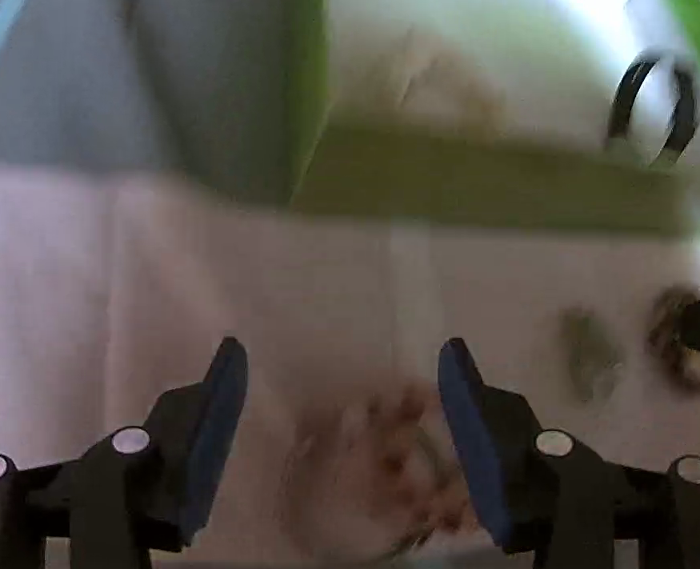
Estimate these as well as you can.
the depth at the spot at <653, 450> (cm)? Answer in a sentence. The spot at <653, 450> lies at roughly 20.1 cm from the camera.
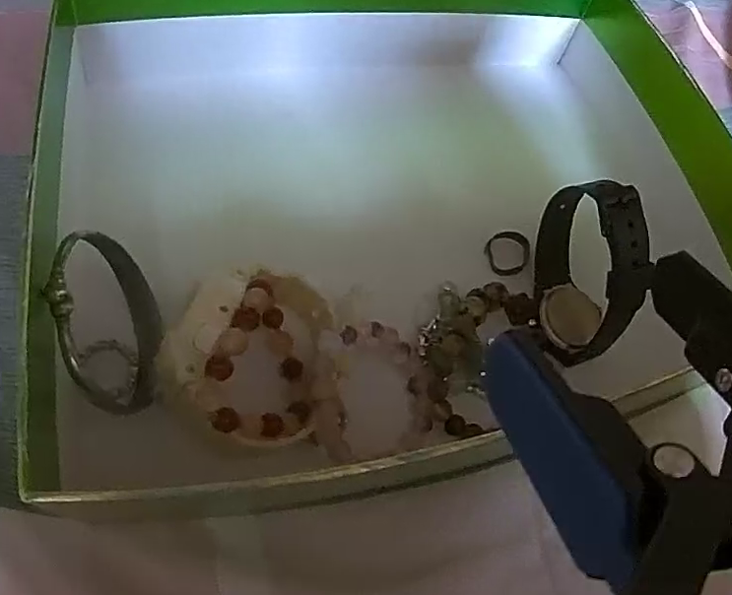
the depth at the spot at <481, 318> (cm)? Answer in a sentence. The spot at <481, 318> lies at roughly 23.0 cm from the camera.
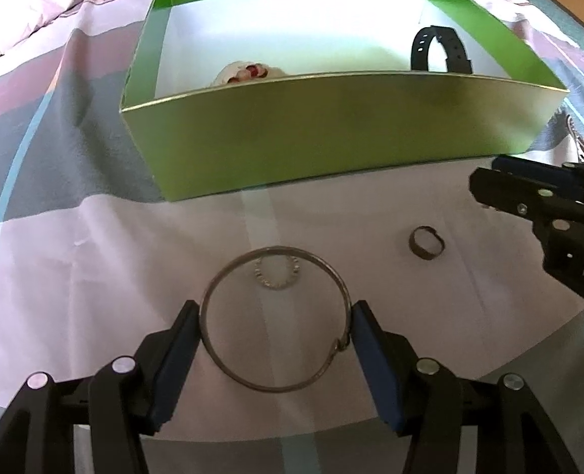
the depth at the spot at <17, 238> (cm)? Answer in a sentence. The spot at <17, 238> lies at roughly 14.9 cm from the camera.
